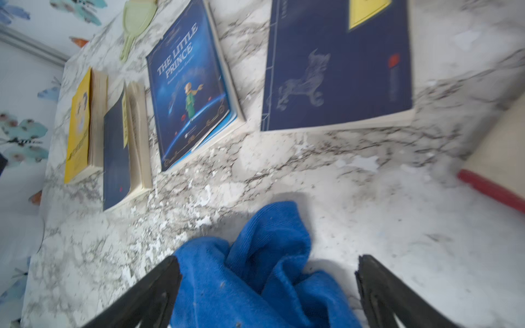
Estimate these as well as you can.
Suppose the image is cut in two down the middle and only the right piece is saved. Is the navy yellow-labelled book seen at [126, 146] in the saved piece?
No.
If the camera had to dodge the navy yellow-labelled book, which way should it dodge, left or right?
Right.
